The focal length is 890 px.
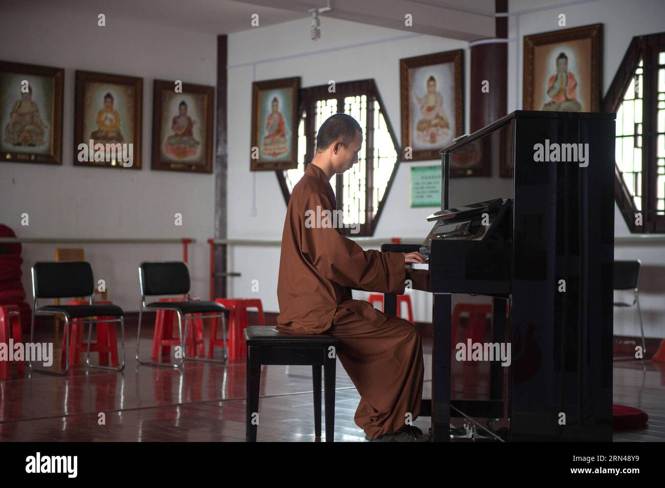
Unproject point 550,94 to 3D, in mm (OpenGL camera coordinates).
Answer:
(1870, 1288, -7605)

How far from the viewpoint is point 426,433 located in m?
4.15

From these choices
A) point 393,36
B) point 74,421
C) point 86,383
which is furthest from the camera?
point 393,36

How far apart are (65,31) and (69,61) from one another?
0.29 meters

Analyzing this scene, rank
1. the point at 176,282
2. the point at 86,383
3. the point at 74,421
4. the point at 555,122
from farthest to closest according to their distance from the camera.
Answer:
1. the point at 176,282
2. the point at 86,383
3. the point at 74,421
4. the point at 555,122

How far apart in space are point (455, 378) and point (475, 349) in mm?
436

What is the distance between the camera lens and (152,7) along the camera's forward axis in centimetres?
894

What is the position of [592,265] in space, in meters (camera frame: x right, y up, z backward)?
(0.96, -0.08, -3.26)

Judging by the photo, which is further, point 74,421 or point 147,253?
point 147,253

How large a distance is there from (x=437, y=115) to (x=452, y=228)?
4766mm

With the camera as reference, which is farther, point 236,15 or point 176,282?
point 236,15

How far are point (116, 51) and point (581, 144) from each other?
23.0ft

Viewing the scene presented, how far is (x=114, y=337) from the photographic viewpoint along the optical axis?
6.71m

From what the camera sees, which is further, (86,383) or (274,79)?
(274,79)

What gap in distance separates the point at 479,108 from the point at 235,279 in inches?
143

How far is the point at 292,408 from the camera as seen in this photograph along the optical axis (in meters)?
4.80

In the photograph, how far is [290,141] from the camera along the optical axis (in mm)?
9469

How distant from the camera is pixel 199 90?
988cm

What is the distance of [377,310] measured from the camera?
12.0 ft

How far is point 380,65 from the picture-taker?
880 cm

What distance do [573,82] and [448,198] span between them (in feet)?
11.6

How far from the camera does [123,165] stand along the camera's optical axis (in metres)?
9.37
